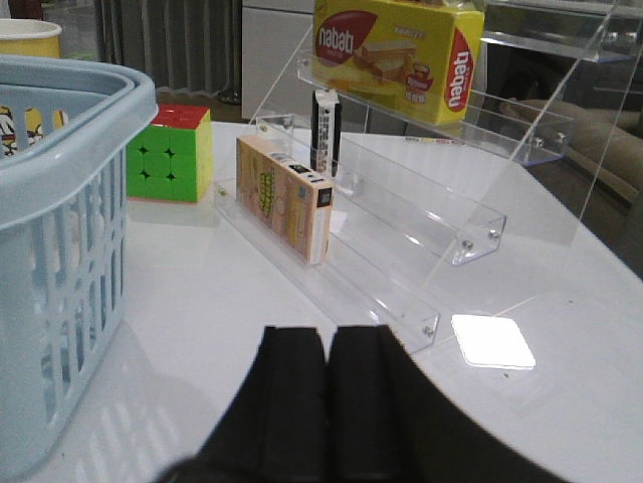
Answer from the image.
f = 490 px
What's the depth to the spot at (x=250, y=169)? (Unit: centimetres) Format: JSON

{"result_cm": 53.2}

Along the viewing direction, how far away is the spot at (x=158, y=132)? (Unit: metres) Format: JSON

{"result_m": 0.543}

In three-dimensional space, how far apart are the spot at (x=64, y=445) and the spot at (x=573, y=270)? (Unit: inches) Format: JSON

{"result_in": 19.2}

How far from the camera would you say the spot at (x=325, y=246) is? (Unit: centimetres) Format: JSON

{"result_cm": 47.9}

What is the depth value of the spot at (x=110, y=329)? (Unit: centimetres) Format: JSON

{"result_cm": 35.3}

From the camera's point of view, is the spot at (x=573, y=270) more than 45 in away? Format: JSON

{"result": false}

